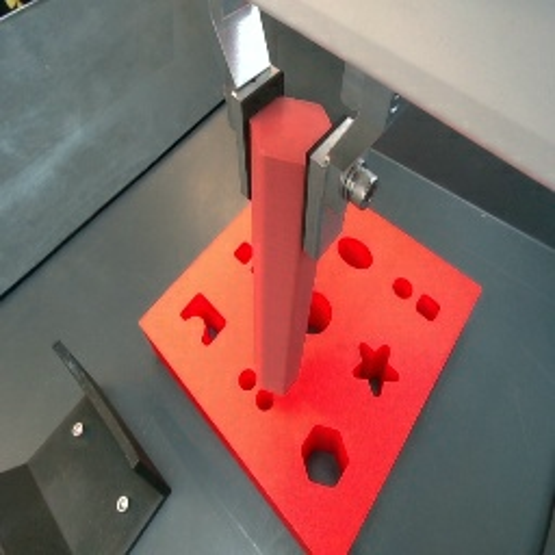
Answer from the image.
### Can you tell me whether pixel <126, 168> or pixel <131, 274> is closer to the camera?
Pixel <131, 274>.

### Can you tell me whether pixel <341, 452> or pixel <534, 204> is closer to the camera?
Pixel <341, 452>.

### Can you tell me whether pixel <220, 452> or pixel <79, 98> is closer to the camera?
Pixel <220, 452>.

### Give me the depth of pixel <98, 406>. Roughly is fine.
28 centimeters.

### Calculate the distance from pixel <79, 98> to pixel <220, 452>. Roughly is fine.
40 centimeters.

### How far from pixel <98, 406> is pixel <131, 274>? Roughly is fine.
16 centimeters.

